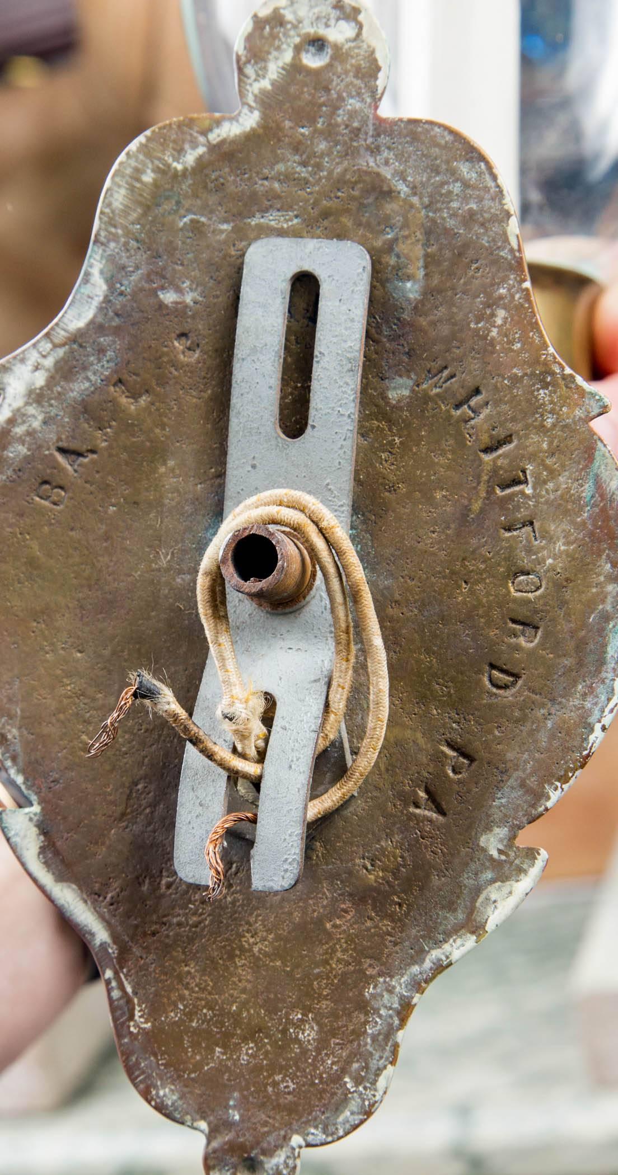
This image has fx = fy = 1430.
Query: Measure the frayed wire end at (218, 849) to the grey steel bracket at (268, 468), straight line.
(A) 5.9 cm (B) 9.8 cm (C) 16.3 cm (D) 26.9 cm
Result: A
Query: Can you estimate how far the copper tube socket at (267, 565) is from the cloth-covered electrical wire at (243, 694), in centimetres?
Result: 1.9 cm
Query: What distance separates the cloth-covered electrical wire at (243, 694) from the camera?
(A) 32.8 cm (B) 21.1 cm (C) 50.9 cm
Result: B
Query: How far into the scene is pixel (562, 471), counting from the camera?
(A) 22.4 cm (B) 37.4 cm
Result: A
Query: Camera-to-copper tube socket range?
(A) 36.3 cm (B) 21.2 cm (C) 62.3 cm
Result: B
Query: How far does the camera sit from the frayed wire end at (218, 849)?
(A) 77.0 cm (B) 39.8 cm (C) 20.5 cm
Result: C
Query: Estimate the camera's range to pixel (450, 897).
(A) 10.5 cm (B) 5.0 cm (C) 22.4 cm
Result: C
